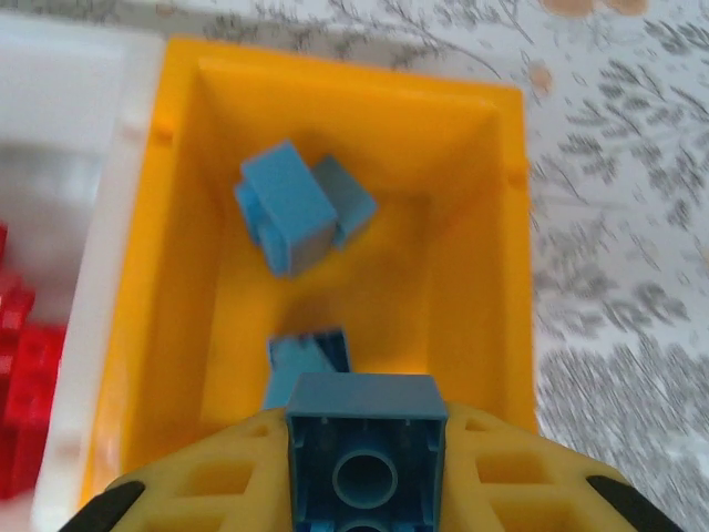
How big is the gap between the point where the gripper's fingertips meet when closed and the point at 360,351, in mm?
104

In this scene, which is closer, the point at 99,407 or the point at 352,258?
the point at 99,407

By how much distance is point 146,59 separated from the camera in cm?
13.3

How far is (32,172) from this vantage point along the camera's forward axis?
0.642 feet

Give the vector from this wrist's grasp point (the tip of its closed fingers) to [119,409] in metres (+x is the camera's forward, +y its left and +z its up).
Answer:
(0.016, 0.062, -0.001)

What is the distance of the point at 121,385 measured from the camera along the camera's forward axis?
0.11 meters

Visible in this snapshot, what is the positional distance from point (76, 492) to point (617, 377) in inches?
8.87

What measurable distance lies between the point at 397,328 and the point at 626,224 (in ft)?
0.46

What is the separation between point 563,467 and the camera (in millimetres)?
65

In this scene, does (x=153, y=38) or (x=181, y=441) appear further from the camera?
(x=181, y=441)

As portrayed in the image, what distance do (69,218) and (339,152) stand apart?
127 millimetres

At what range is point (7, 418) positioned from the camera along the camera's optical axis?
0.14 meters

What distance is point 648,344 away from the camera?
219mm

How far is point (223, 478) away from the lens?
0.07 m

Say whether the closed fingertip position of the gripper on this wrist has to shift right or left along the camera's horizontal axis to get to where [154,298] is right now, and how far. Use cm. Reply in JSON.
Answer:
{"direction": "left", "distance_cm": 5.7}

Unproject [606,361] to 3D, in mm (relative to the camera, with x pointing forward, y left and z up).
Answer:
(214, -124, -48)

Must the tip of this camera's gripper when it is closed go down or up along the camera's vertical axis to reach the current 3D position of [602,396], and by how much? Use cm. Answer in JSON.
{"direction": "down", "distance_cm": 2.8}

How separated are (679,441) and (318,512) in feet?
0.71

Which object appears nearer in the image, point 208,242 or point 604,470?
point 604,470

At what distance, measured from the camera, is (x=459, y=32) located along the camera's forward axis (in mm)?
246

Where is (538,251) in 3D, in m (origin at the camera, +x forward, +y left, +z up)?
(0.222, -0.093, 0.008)

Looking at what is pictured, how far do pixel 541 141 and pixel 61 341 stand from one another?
241 mm

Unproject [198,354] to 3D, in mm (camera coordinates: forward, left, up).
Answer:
(171, 63, -35)

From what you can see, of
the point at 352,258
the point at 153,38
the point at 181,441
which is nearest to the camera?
the point at 153,38

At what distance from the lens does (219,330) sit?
0.19 meters

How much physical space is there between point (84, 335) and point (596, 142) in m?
0.26

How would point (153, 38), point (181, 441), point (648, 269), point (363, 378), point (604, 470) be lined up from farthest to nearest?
point (648, 269), point (181, 441), point (153, 38), point (363, 378), point (604, 470)
